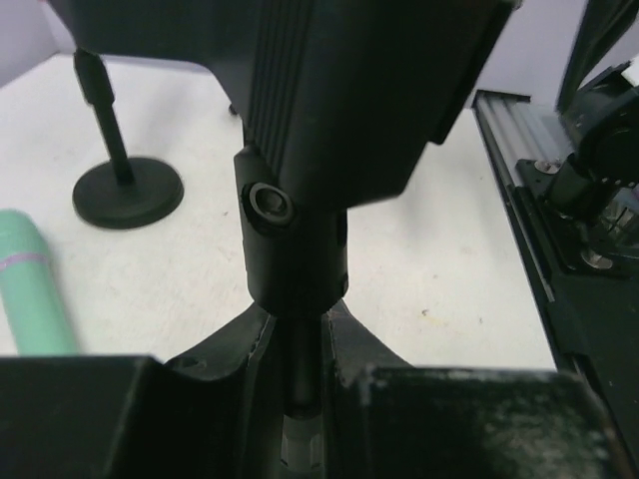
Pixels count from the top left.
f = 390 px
* **nearest to gripper (the stand at column 125, row 194 | the mint-green microphone at column 43, row 333):** the mint-green microphone
